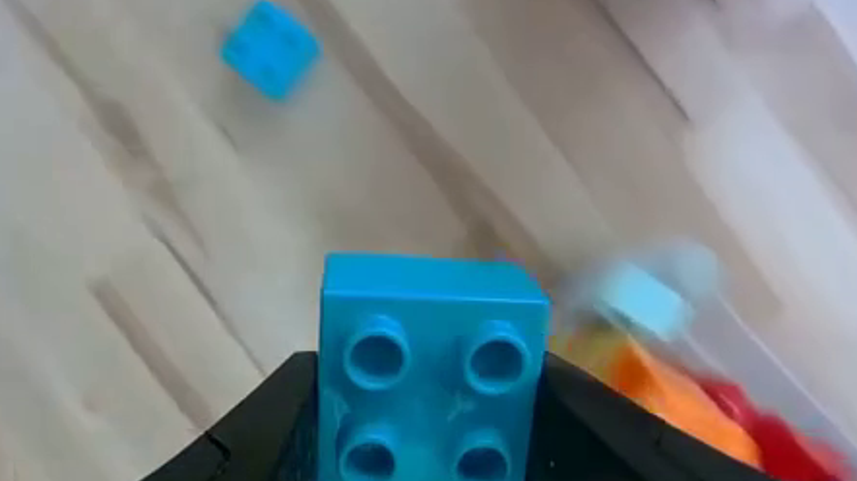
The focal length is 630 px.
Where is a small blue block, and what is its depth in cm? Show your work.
Location: (433, 398)
Edges: (318, 369), (537, 380)
Size in the image = √((537 - 318)² + (380 - 369)²) = 219 px
True size ≈ 3.1 cm
Depth = focal length × true size / size in the image = 630 × 3.1 / 219 = 8.9 cm
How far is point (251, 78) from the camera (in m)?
0.27
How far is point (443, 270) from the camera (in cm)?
10.1
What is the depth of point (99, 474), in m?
0.31
